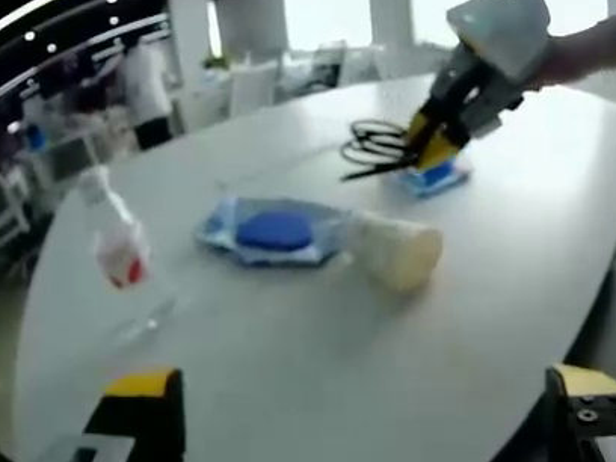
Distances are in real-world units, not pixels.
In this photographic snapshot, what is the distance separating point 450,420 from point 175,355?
24.9 centimetres

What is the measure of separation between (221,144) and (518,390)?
846 mm

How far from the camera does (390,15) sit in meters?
2.544

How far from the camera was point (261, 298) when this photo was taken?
0.327m

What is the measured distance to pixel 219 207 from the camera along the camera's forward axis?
0.449 metres

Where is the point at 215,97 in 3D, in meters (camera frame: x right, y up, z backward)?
(-0.969, 1.322, -2.946)

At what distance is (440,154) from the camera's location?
267 millimetres

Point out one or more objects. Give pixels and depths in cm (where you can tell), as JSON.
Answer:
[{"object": "cup", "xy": [396, 249], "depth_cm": 27.1}, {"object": "cable", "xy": [370, 145]}, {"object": "small blue packet", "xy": [435, 171]}]

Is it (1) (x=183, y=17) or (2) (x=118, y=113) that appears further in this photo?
(1) (x=183, y=17)

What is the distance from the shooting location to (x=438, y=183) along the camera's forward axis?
45.6 cm

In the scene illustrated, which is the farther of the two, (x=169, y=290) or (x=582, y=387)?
(x=169, y=290)

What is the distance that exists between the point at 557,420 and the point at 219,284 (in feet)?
1.126

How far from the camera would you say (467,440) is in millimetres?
166

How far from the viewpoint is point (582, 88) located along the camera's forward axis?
143.1cm

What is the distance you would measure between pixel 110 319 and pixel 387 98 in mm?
1026

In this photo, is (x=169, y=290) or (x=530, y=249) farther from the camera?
(x=169, y=290)

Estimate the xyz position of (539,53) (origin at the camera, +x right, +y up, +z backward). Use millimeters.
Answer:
(165, 137, -166)

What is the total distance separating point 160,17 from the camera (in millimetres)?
4407
